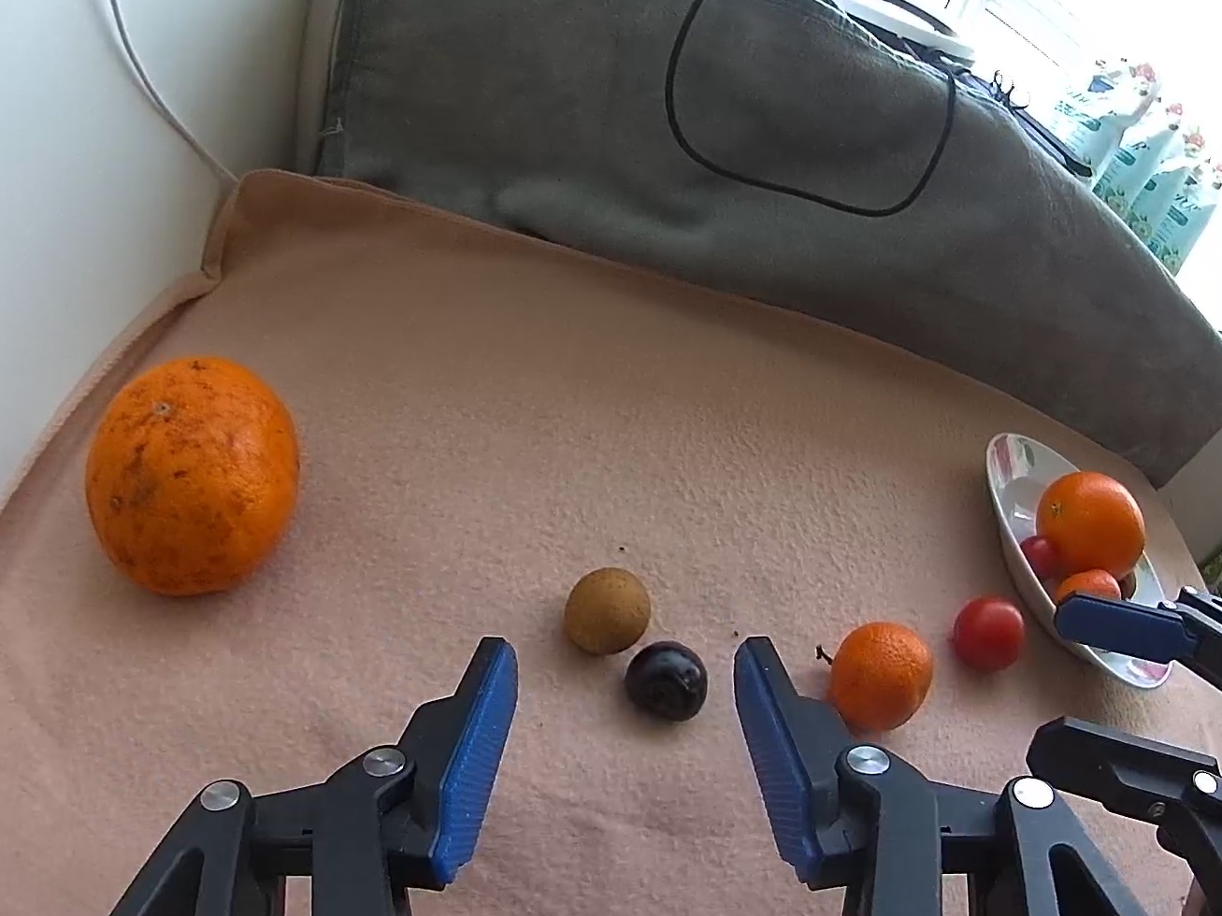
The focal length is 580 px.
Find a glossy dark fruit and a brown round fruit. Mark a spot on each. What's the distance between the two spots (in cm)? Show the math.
Glossy dark fruit: at (666, 681), depth ≈ 15.4 cm
Brown round fruit: at (609, 609), depth ≈ 15.9 cm
Difference in the image plane ≈ 2.5 cm
Depth difference = 15.9 − 15.4 = 0.5 cm
Straight-line distance = √(difference in the image plane² + depth difference²) = √(2.5² + 0.5²) = 2.5 cm
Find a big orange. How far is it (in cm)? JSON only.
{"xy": [194, 458], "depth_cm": 11.5}
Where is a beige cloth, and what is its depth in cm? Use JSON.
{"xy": [515, 416], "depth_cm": 22.1}
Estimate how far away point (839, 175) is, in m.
0.26
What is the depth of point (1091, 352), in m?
0.33
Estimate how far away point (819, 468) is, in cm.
25.6
